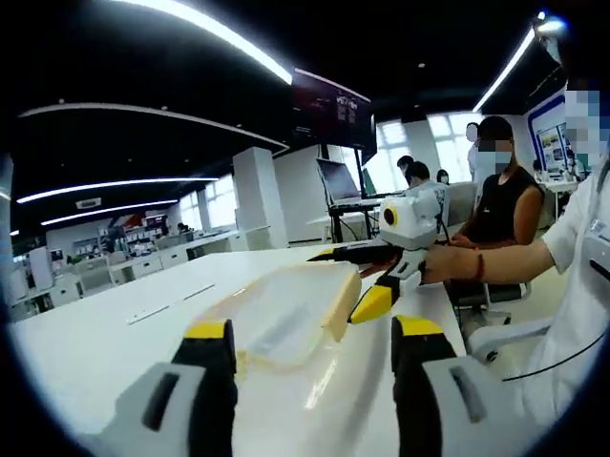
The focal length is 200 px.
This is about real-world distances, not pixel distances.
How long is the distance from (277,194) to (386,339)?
4.592 meters

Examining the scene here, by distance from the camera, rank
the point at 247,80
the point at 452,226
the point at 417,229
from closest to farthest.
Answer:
the point at 417,229 < the point at 452,226 < the point at 247,80

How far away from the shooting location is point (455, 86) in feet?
7.446

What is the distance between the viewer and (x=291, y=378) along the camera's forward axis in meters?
0.163

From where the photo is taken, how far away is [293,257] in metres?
0.720

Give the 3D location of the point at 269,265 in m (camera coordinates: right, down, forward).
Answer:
(-0.118, 0.124, 0.657)

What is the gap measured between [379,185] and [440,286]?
14.314 feet

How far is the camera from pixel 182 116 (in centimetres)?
221.4

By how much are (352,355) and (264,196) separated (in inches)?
167.86

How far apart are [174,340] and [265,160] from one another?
181.14 inches

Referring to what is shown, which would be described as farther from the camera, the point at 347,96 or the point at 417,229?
the point at 347,96

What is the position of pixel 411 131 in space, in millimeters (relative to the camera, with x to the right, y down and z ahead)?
(2424, -2224, 3739)

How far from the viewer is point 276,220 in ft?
14.554

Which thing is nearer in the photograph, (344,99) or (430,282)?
(430,282)

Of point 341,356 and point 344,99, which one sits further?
point 344,99

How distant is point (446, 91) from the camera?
250.8 centimetres

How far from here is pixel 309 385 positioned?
0.488ft

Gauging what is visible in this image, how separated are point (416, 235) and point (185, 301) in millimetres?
508

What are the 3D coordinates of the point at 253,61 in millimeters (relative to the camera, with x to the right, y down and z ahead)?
(-650, -2034, 1772)

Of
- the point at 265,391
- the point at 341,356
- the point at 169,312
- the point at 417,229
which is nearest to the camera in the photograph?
the point at 265,391

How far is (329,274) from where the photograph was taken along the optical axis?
283 mm

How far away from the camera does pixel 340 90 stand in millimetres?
858

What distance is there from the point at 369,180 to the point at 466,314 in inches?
51.05
